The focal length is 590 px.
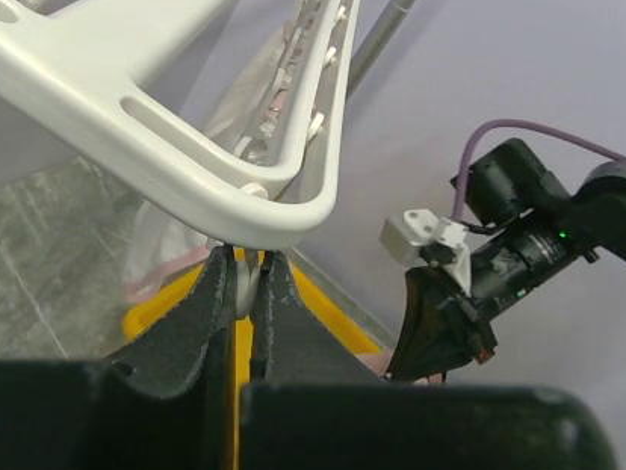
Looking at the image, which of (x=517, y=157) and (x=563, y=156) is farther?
(x=563, y=156)

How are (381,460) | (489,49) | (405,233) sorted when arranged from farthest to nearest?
(489,49) > (405,233) > (381,460)

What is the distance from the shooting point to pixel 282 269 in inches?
5.06

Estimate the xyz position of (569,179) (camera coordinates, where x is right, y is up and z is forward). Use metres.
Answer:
(0.313, 0.069, 0.737)

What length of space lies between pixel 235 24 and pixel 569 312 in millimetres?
607

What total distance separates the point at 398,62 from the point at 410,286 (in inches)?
14.69

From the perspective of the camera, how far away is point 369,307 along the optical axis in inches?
36.61

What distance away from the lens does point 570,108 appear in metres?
0.705

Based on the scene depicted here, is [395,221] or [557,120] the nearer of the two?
[395,221]

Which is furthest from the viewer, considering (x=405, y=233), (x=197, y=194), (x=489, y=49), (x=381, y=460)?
(x=489, y=49)

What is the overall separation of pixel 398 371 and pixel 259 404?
20.07 inches

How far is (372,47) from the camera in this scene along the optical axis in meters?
0.588

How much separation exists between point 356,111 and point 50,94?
0.717m

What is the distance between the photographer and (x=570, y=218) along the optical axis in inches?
18.98

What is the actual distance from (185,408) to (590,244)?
0.489 m

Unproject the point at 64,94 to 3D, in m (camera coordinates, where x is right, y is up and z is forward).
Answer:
(-0.052, 0.029, 0.119)

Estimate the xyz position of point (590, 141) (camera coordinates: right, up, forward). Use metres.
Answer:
(0.327, 0.111, 0.709)

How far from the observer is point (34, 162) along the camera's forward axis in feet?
2.206

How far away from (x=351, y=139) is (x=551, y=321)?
366 millimetres

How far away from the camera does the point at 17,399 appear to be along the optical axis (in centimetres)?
3.3

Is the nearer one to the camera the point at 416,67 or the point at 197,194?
the point at 197,194

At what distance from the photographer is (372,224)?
872mm

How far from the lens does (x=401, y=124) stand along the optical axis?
795mm
